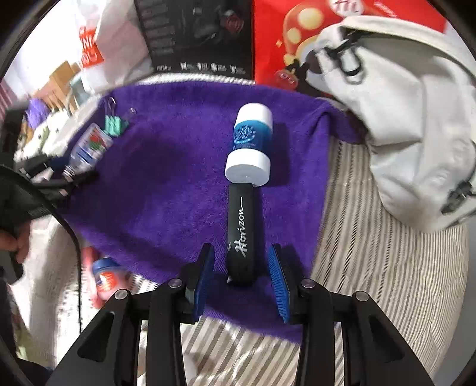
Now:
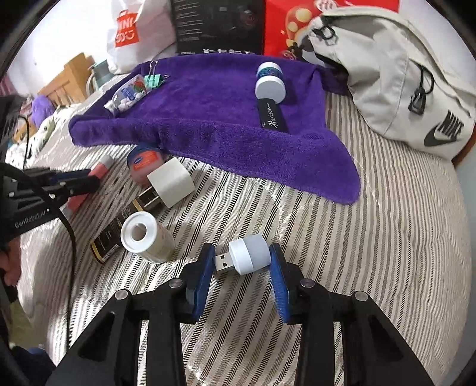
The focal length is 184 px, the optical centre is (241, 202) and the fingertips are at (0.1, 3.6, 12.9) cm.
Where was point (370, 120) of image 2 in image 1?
[386, 199]
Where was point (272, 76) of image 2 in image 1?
[249, 150]
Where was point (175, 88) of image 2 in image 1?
[137, 139]
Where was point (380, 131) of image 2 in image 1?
[395, 215]
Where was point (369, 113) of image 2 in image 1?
[388, 193]
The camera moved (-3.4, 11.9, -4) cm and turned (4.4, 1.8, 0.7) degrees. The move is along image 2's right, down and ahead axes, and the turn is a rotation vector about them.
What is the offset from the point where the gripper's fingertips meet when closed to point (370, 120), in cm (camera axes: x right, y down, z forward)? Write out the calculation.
In image 1: (386, 199)
Lens distortion: too large to triangulate
Depth by eye ~ 18.8 cm
Right of the camera ~ 17.7 cm
Down from the camera ~ -11.2 cm
Offset = (right, down, depth) - fingertips = (17.7, -11.2, 18.8) - (0.1, 3.6, 12.9) = (17.6, -14.8, 5.9) cm
If I closed now, would that point be between the fingertips? no
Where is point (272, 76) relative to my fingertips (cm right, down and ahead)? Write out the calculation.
In image 1: (249, 150)
Lens distortion: too large to triangulate
Depth by eye ~ 17.6 cm
Right of the camera ~ 3.6 cm
Down from the camera ~ -14.8 cm
Offset = (right, down, depth) - fingertips = (3.6, -14.8, 17.6) - (0.1, 3.6, 12.9) = (3.5, -18.4, 4.7) cm
If I closed now, would that point be between the fingertips? no
